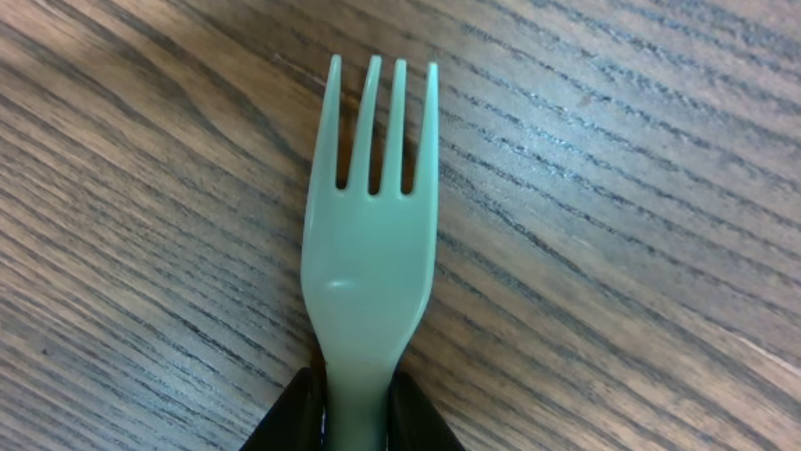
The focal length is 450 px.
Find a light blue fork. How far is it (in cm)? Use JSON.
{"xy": [370, 233], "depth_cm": 8.7}
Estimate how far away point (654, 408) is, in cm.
9.5
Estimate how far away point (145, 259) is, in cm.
9.4
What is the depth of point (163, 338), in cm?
9.7
